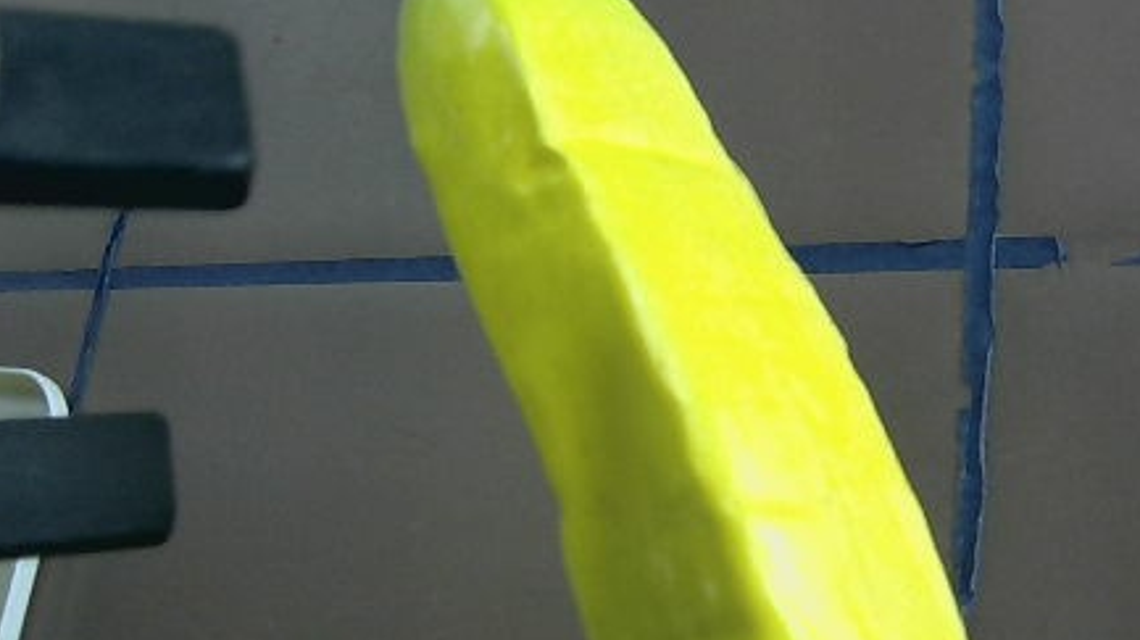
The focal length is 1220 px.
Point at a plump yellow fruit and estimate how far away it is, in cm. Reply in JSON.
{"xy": [775, 630], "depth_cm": 11.0}
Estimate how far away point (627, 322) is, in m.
0.123
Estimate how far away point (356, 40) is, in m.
0.527
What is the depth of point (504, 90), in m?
0.136
